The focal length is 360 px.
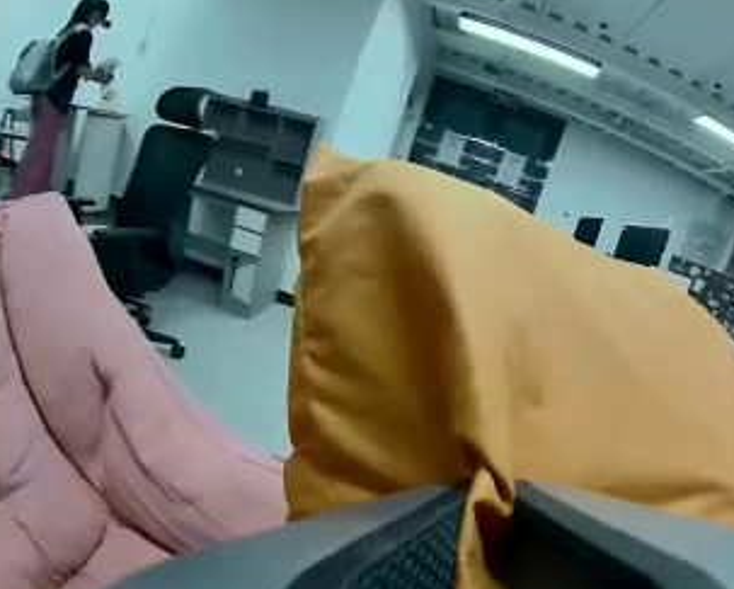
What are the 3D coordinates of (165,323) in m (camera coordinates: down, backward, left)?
(0.153, -2.041, 1.123)

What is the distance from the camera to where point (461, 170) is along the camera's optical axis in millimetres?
4374

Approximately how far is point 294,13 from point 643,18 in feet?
8.153

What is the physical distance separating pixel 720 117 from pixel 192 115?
398.1 cm

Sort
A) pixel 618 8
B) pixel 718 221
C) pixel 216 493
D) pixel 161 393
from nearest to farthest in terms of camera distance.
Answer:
pixel 216 493, pixel 161 393, pixel 618 8, pixel 718 221

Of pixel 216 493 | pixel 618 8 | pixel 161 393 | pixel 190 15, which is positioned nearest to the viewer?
pixel 216 493

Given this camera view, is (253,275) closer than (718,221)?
Yes

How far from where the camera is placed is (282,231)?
96.14 inches

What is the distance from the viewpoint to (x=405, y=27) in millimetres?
2663

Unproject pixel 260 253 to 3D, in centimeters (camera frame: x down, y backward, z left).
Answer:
(-24.6, -227.6, 64.6)

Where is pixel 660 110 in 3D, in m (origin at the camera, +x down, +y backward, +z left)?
(-2.083, -2.858, -2.998)

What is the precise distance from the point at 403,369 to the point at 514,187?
4710 mm

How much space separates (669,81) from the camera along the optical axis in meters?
2.206

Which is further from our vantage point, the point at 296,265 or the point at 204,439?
the point at 296,265

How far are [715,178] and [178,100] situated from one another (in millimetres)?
5505

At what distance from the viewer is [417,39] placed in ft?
10.034

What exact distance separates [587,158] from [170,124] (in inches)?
167.42

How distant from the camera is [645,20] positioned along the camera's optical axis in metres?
1.787

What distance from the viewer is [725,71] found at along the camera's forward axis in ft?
5.610

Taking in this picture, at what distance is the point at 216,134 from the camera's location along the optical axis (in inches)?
97.17

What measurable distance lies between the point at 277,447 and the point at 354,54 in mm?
2316

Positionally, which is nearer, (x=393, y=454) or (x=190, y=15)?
(x=393, y=454)

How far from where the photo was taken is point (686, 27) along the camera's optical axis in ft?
5.205
